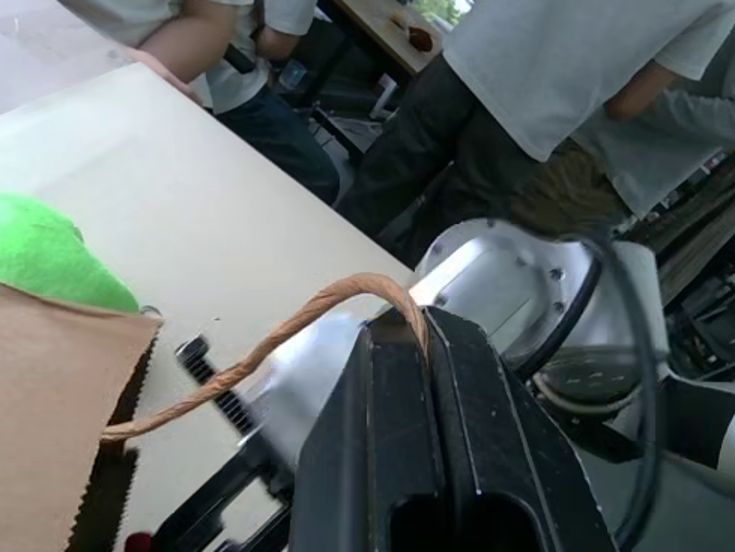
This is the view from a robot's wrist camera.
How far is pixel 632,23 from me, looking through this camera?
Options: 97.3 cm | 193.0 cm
97.3 cm
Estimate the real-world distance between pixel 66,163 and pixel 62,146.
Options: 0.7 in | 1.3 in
0.7 in
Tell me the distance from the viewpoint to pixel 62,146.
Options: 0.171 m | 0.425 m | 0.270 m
0.425 m
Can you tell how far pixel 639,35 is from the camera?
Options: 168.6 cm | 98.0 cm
98.0 cm
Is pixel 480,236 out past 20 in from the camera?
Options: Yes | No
No
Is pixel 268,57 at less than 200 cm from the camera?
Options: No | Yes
Yes
